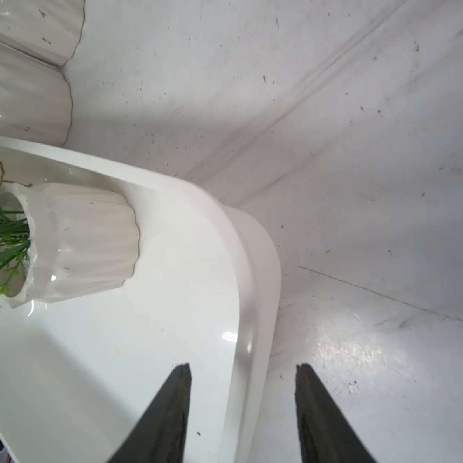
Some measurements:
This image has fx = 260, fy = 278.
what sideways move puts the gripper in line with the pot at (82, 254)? left: 4.7 inches
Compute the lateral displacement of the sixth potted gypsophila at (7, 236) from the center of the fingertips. left: 6.8 inches
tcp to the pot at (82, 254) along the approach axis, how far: 4.0 inches
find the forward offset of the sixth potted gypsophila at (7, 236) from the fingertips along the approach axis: 4.1 inches
